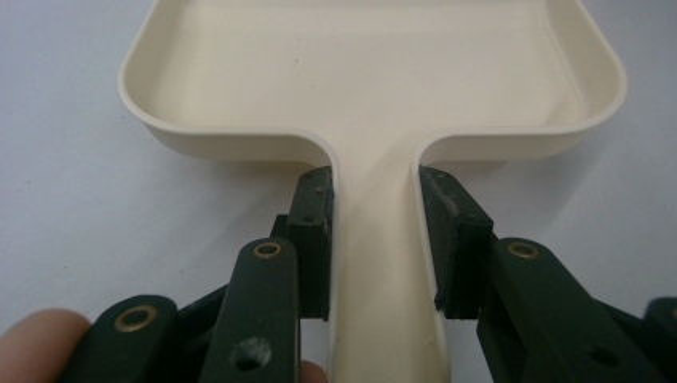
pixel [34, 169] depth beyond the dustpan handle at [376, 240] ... 2.2 inches
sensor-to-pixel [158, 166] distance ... 5.9 inches
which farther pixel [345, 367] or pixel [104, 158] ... pixel [104, 158]
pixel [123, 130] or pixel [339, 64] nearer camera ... pixel [339, 64]
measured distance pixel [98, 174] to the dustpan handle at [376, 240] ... 5.1 inches
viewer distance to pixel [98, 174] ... 5.9 inches
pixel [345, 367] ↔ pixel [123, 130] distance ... 5.7 inches
